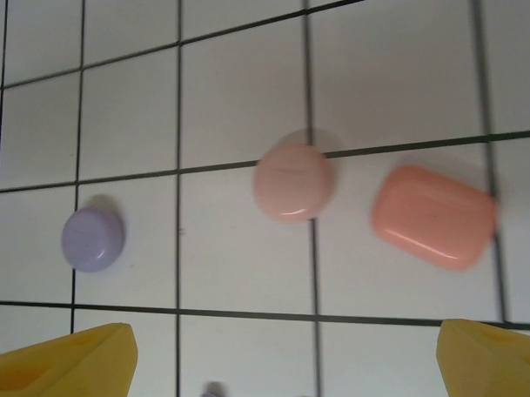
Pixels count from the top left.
- How far into the scene is the pink case @ (293,181), counting from the camera? A rough figure will do.
- 20 cm.
- left or right to line up w/ the coral case @ (434,216)?
- Right.
- Tell me whether the jaws would still fall short of the coral case @ (434,216) once pushed 12 cm along their axis.
- No.
- right shift needed to reach the lilac case @ (93,237)?
- No.
- In gripper-forward terms, how far away is the lilac case @ (93,237) from the tips? A rough figure will do.
- 15 cm.
